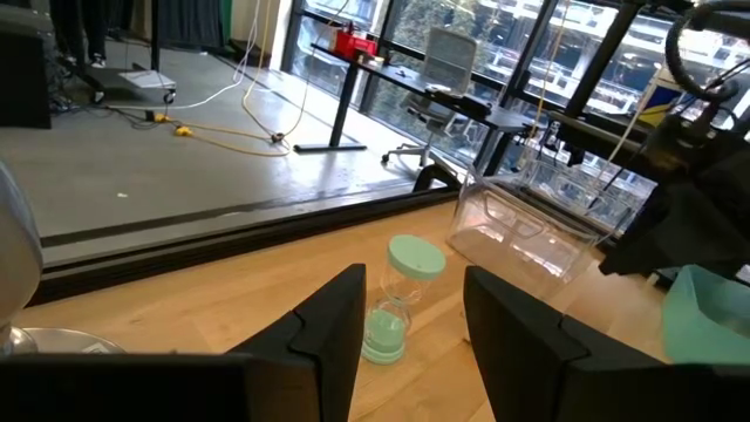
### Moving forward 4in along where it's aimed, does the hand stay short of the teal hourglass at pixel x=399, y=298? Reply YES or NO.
YES.

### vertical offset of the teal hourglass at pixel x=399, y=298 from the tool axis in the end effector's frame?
4.0in down.

